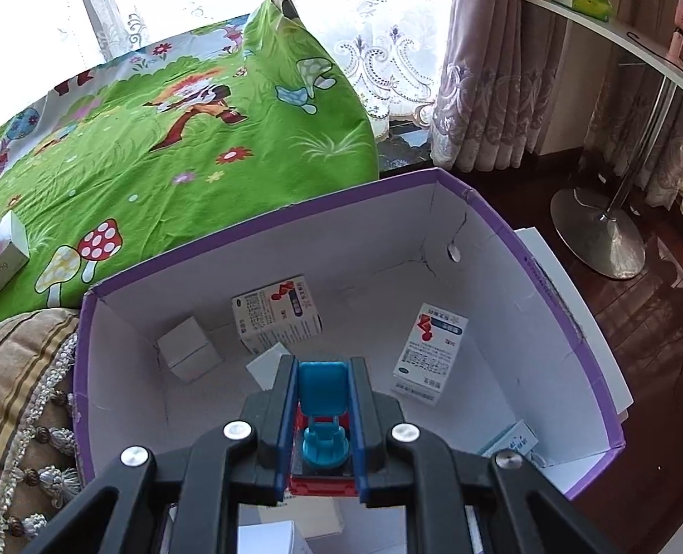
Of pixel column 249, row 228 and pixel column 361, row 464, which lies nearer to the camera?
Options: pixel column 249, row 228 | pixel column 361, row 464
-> pixel column 361, row 464
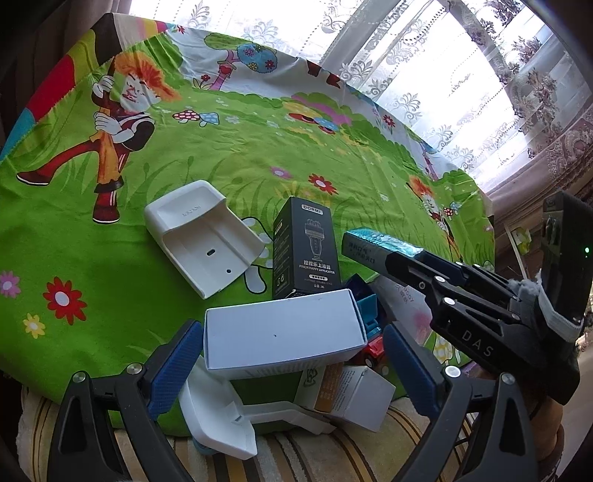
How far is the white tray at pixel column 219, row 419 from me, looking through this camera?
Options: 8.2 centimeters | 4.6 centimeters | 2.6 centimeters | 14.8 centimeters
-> 8.2 centimeters
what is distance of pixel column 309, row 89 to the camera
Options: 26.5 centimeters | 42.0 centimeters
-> 42.0 centimeters
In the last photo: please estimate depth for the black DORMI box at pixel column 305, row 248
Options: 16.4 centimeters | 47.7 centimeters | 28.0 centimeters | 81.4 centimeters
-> 16.4 centimeters
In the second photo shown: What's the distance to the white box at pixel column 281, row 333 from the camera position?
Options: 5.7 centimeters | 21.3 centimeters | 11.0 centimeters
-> 11.0 centimeters
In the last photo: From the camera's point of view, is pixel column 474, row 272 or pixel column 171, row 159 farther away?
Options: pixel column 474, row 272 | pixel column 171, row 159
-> pixel column 171, row 159
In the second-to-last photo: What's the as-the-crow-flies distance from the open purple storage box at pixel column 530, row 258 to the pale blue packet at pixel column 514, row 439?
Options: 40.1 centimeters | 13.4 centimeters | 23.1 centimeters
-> 13.4 centimeters
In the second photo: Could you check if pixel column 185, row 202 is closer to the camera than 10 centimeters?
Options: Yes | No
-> No
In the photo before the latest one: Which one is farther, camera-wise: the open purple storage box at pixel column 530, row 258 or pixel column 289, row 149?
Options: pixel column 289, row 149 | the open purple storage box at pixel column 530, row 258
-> pixel column 289, row 149
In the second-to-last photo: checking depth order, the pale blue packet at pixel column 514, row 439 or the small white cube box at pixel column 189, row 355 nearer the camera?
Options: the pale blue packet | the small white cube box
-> the pale blue packet
